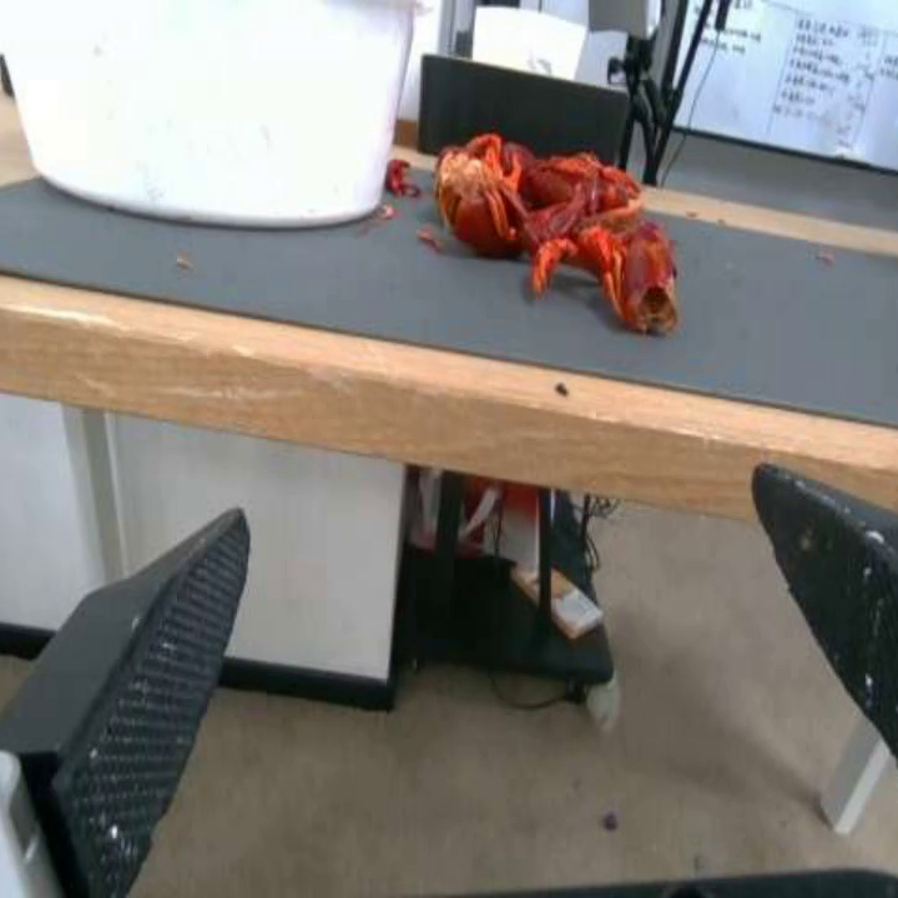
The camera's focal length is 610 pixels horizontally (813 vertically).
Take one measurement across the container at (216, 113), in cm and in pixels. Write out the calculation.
Real span ~ 18.2 cm
Opposite edges: (19, 113), (395, 113)
Span in the image = 395 - 19 = 376 px
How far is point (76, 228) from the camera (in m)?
0.251
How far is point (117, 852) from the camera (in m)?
0.074
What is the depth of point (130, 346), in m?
0.186
